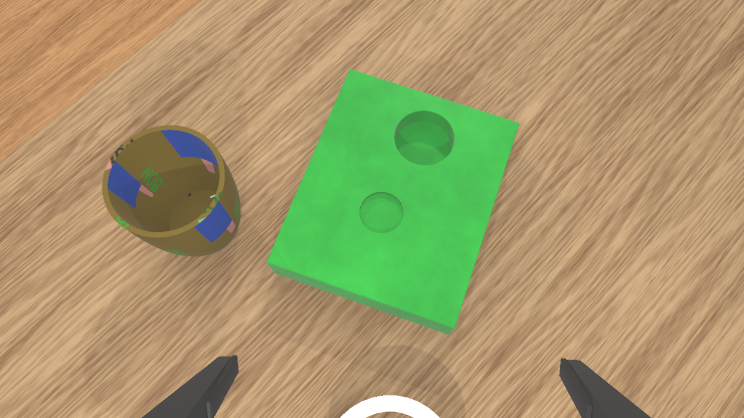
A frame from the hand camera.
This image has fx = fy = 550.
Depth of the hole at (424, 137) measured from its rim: 1.9 cm
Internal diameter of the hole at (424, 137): 5.2 cm
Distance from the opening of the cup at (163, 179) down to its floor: 9.2 cm
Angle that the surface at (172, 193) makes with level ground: 75 deg
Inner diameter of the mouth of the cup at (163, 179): 8.0 cm
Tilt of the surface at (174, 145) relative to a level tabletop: 88 deg
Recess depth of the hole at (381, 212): 0.4 cm
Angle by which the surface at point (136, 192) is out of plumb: 4 deg
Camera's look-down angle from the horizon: 70 deg
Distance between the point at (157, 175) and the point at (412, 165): 21.2 cm
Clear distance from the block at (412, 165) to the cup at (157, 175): 3.6 cm
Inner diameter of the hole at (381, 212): 3.6 cm
